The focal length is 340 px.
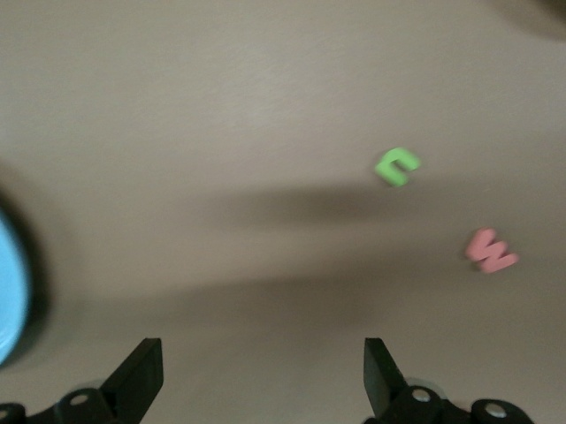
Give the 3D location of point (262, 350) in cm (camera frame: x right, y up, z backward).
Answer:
(-2.0, -11.3, -28.8)

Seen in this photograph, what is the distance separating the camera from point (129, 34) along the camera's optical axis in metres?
0.24

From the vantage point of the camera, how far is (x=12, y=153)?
0.26 metres

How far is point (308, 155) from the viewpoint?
255 mm

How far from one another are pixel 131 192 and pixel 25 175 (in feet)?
0.28

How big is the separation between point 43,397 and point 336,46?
1.257ft

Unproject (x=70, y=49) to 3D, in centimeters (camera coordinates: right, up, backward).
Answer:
(-15.5, 12.0, -24.4)

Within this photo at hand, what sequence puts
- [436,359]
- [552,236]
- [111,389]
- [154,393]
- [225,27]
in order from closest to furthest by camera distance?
[111,389] → [154,393] → [225,27] → [552,236] → [436,359]

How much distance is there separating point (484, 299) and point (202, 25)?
298mm

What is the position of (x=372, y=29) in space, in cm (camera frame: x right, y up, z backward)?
(6.0, 12.9, -23.6)

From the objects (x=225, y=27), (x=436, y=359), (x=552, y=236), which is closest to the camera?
(x=225, y=27)

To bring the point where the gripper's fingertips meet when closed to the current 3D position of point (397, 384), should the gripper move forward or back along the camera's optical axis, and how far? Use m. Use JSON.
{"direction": "back", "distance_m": 0.050}

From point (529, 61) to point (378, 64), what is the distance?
0.10 meters

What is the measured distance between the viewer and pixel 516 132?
24.6cm

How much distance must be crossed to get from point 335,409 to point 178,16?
33.7 cm

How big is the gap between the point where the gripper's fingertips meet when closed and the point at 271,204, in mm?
121

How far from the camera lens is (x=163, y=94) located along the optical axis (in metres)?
0.25

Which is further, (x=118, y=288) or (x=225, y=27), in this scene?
(x=118, y=288)

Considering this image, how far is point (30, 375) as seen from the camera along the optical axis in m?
0.30

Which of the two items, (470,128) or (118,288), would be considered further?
(118,288)

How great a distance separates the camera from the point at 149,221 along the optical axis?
269 millimetres

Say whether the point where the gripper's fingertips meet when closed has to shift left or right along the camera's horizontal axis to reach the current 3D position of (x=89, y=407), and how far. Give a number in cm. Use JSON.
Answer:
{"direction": "left", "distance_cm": 4.7}

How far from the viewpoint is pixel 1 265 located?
0.27 m

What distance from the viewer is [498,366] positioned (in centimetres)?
28.4

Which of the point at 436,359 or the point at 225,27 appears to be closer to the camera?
the point at 225,27

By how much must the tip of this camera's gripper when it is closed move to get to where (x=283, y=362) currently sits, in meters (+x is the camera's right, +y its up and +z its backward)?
(0.008, -0.062, -0.126)
